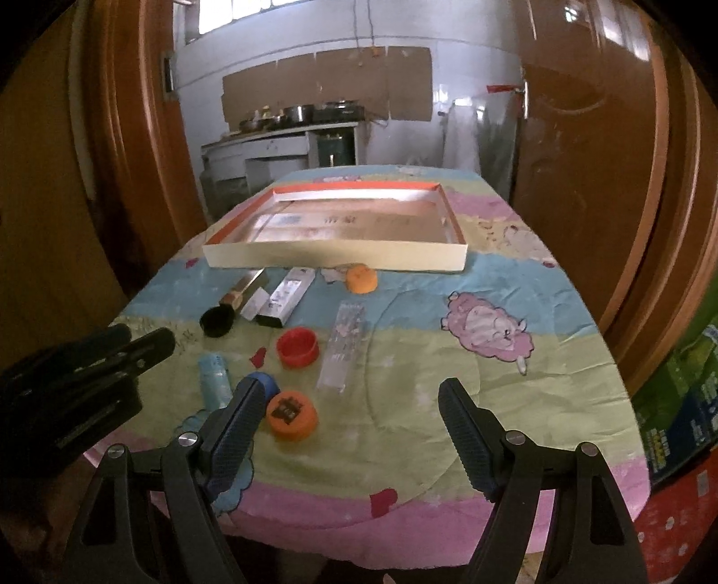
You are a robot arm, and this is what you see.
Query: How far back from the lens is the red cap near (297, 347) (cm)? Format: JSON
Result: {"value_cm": 19.8}
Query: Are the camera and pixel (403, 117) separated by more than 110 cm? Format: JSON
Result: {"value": true}
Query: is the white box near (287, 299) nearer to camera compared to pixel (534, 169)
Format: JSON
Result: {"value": true}
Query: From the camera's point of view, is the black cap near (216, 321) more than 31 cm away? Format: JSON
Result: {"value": false}
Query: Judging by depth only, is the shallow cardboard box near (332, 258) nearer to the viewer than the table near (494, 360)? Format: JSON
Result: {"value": false}
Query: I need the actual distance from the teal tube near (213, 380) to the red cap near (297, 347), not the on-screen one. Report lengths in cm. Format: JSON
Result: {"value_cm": 6.7}
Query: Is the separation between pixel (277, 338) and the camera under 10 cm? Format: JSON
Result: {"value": false}
